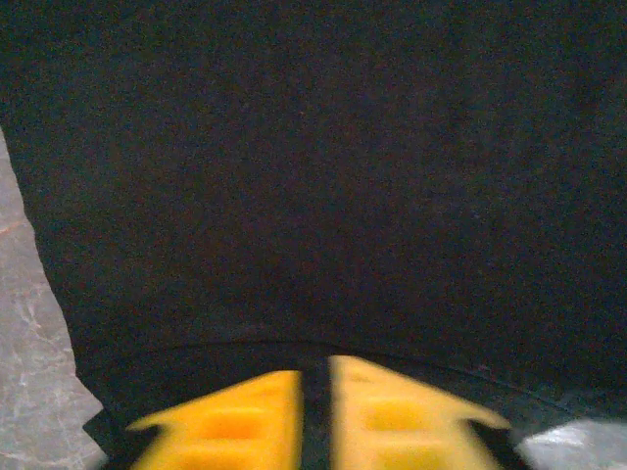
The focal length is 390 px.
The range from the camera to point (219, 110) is 185 millimetres.
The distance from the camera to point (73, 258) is 185 millimetres.
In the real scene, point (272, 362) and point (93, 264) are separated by 98 millimetres, point to point.
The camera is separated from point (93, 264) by 184 millimetres.
